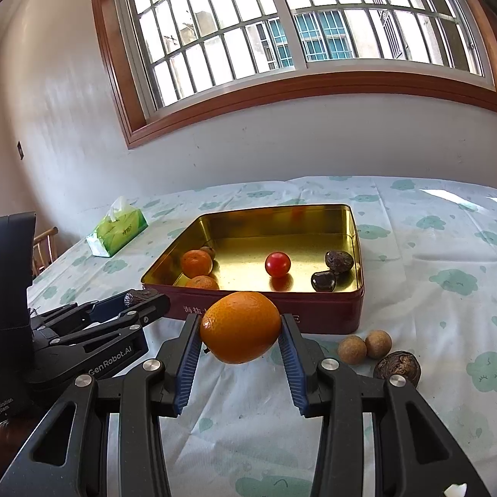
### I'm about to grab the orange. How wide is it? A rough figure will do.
37 mm

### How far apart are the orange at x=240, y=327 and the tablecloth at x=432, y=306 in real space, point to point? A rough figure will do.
209 mm

